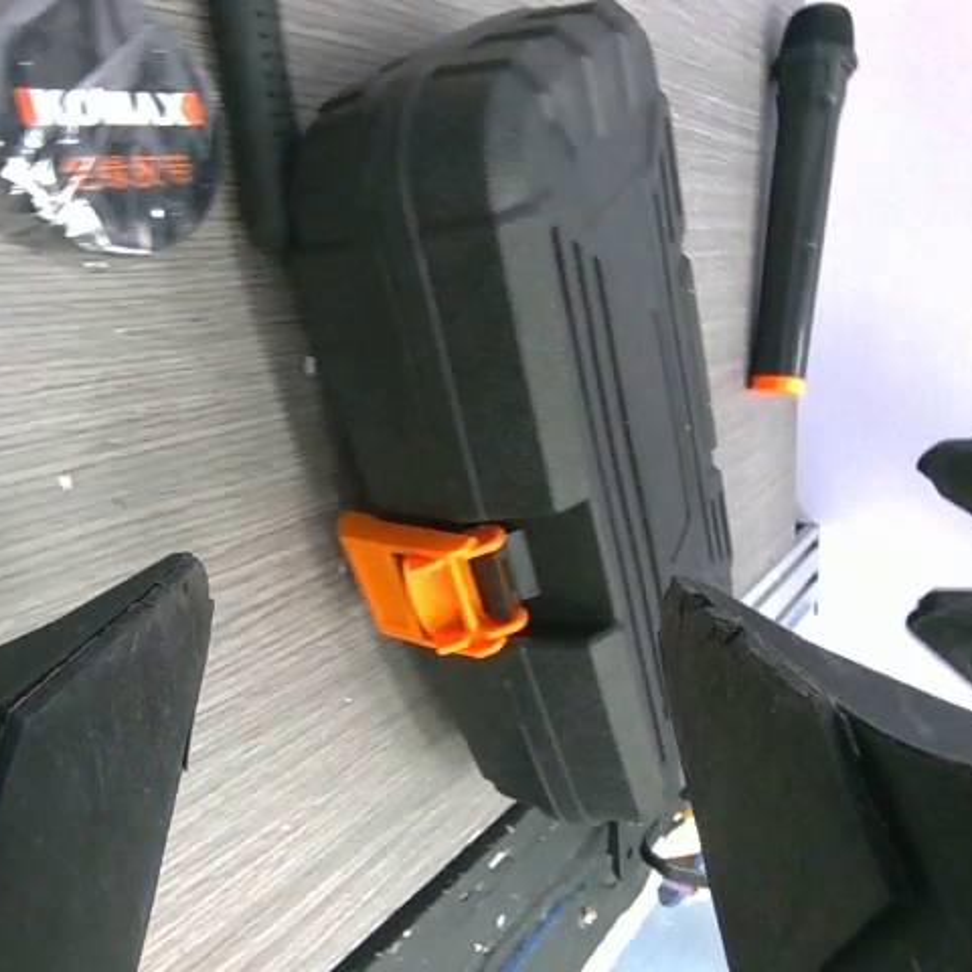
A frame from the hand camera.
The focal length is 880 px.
If the photo were rotated 90 degrees clockwise, which would be further right: the tool kit at pixel (x=491, y=268) or the orange latch at pixel (x=412, y=561)? the tool kit
Which is nearer to bumping into the top border of the picture: the orange latch at pixel (x=412, y=561) or the tool kit at pixel (x=491, y=268)? the tool kit
